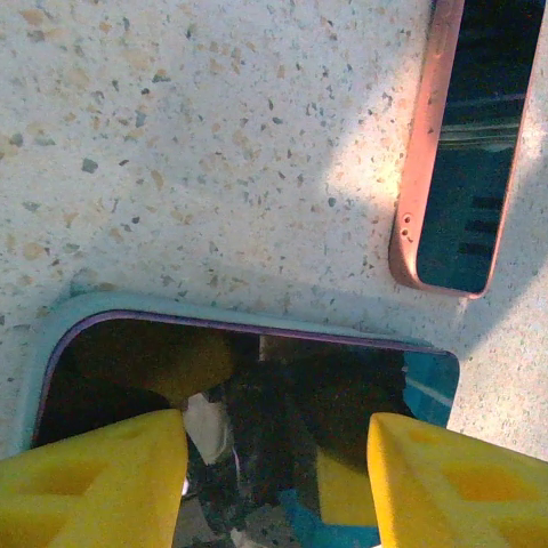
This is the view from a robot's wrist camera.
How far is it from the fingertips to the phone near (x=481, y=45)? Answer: That's about 161 millimetres.
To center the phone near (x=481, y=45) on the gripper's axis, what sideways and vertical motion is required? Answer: You'd move 77 millimetres to the right and 74 millimetres up.
